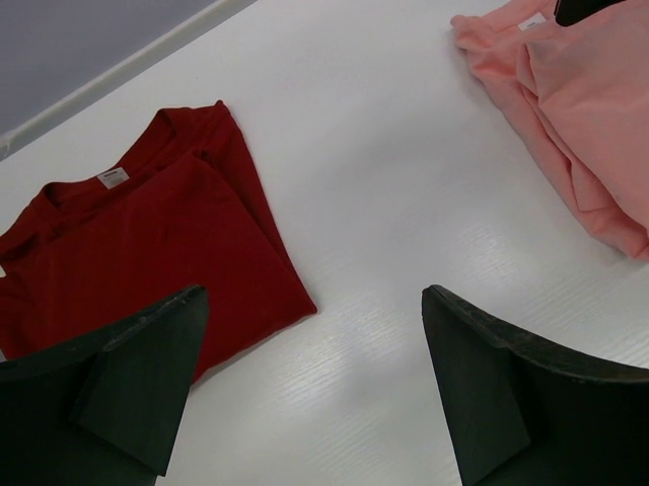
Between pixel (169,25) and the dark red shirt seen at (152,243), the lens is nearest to the dark red shirt seen at (152,243).
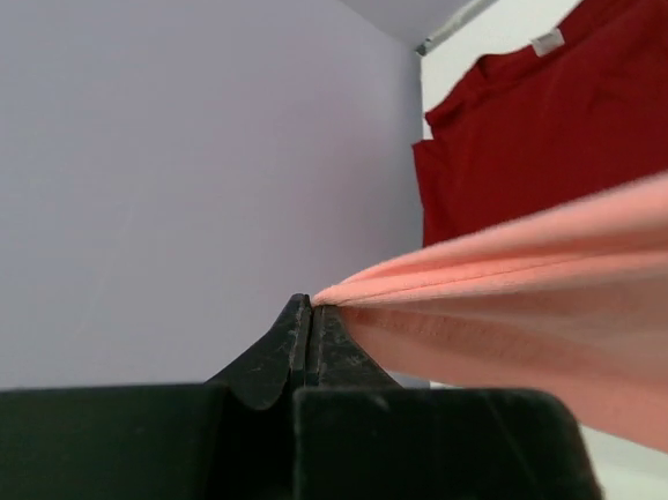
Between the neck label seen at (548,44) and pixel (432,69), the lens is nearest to the neck label seen at (548,44).
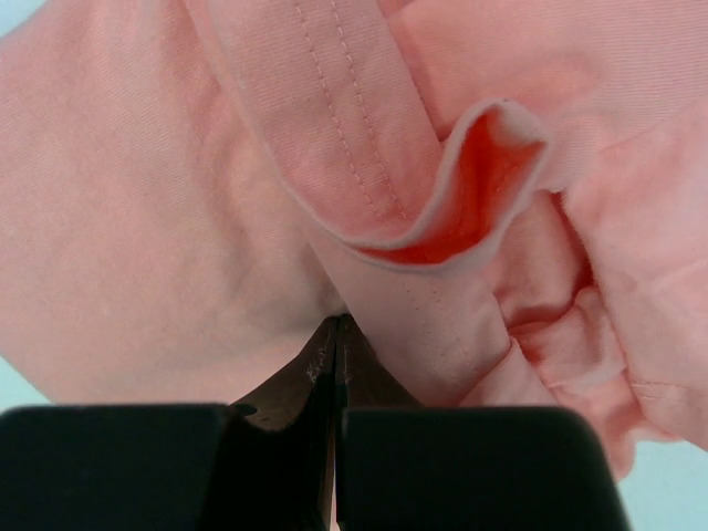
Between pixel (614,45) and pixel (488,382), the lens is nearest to pixel (614,45).
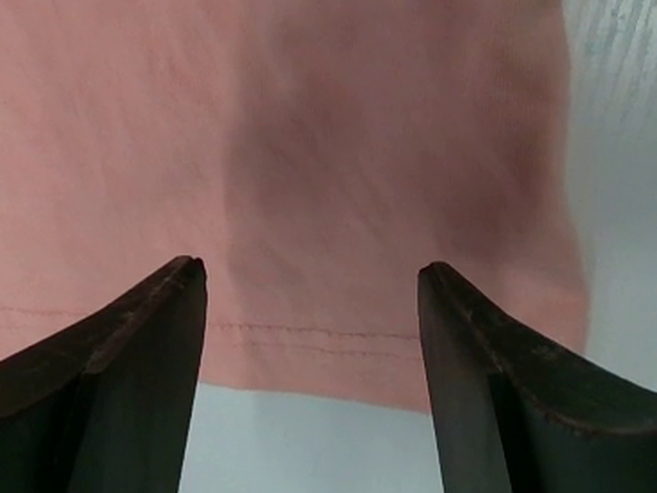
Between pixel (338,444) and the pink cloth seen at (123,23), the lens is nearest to the pink cloth seen at (123,23).
